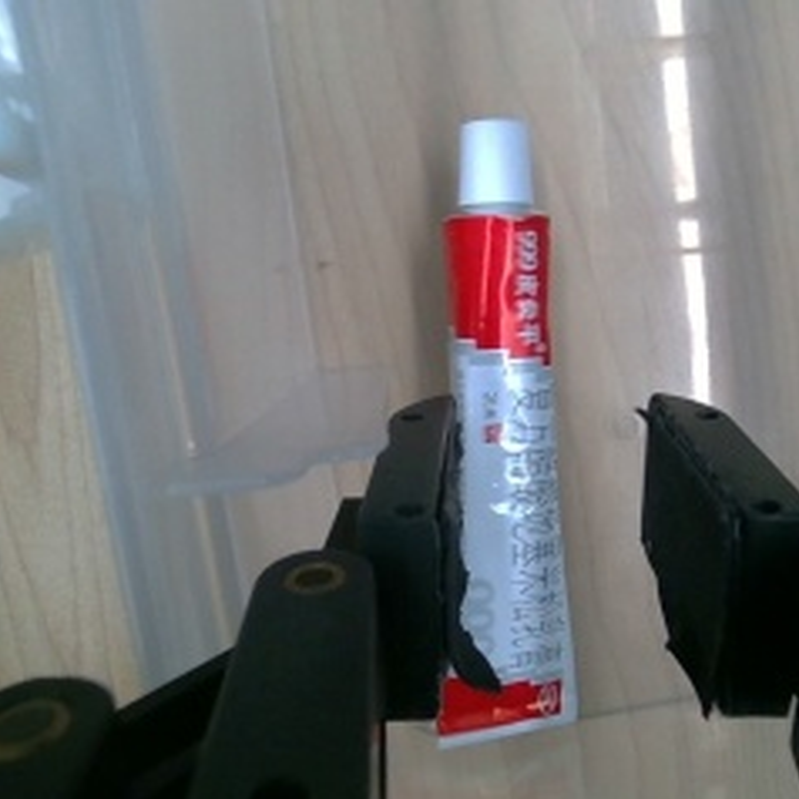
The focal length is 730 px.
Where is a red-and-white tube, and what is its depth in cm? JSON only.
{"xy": [515, 622], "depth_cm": 15.7}
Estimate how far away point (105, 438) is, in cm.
15.5
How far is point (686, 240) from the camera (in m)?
0.16
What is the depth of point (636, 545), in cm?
17.4
